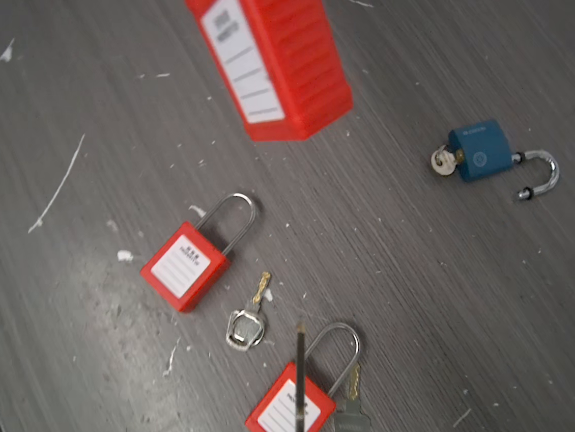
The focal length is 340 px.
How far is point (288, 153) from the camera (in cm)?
26.4
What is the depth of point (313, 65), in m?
0.088
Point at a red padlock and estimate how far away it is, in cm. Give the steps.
Pixel: (187, 264)
Edges: (181, 225), (228, 267)
Apparent span = sqrt((228 - 181)^2 + (267 - 225)^2) = 63 px
Real span ≈ 4.1 cm
Distance from the camera = focal length * real span / apparent span = 340 * 4.1 / 63 = 22.1 cm
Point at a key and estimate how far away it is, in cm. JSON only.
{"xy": [353, 424], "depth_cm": 22.6}
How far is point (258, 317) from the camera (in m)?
0.237
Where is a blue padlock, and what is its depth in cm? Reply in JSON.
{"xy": [479, 152], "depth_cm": 25.1}
